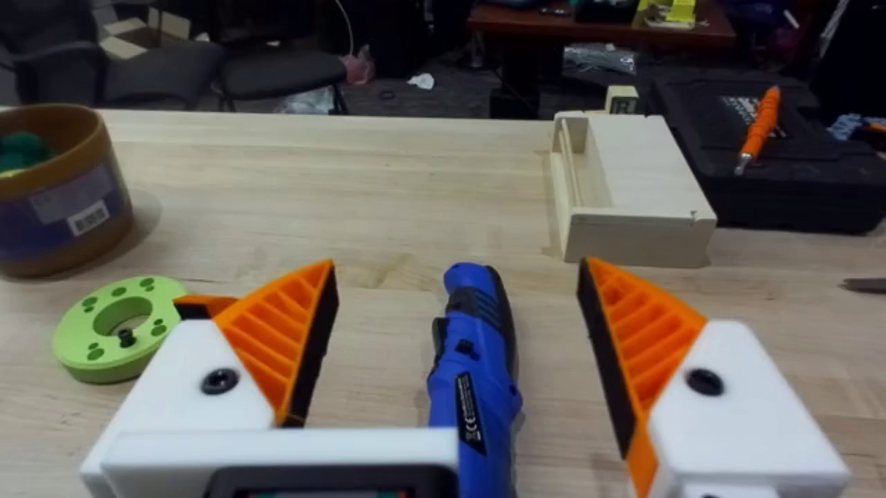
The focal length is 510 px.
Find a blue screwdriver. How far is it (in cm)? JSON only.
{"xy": [475, 367], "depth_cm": 29.8}
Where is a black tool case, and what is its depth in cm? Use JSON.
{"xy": [775, 139], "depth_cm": 46.0}
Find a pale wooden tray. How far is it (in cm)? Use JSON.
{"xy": [625, 187], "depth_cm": 42.6}
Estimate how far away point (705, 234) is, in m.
0.401
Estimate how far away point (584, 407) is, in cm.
32.2
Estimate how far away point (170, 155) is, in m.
0.581
